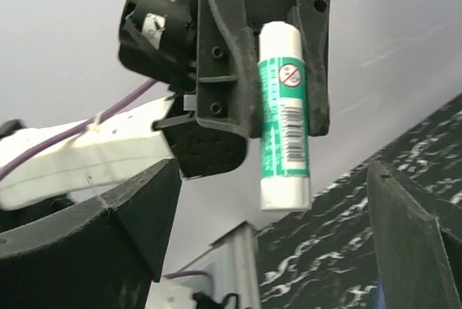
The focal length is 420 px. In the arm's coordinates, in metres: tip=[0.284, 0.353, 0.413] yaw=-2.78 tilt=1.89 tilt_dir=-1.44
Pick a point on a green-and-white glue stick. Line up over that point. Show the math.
Green-and-white glue stick: at (283, 115)
Where the gripper would land: (287, 187)
Error right in the picture ≈ 0.011 m
Error up in the picture ≈ 0.020 m
Picture right, in the arm's axes = (cos(yaw), sin(yaw)) = (cos(-2.78), sin(-2.78)) = (-0.935, -0.354)
Picture up, in the arm's axes = (-sin(yaw), cos(yaw)) = (0.354, -0.935)
Move = error right × picture right + error up × picture up = 0.011 × (-0.935, -0.354) + 0.020 × (0.354, -0.935) = (-0.003, -0.023) m
New position = tip + move = (0.284, 0.353) + (-0.003, -0.023) = (0.281, 0.330) m
Distance to move = √((-0.003)² + (-0.023)²) = 0.023 m
Lined up before moving (within 0.02 m)? 0.023 ≥ 0.02, so no
